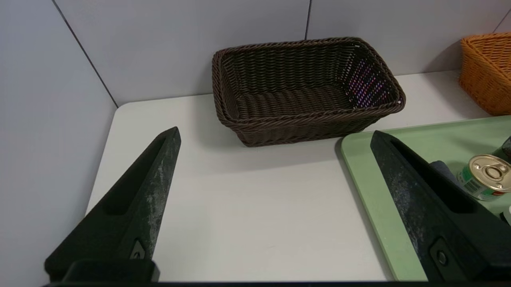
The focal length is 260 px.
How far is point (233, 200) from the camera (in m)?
0.405
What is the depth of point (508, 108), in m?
0.476
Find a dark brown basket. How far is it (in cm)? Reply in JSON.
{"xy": [306, 90], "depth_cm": 54.9}
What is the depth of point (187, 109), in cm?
54.0
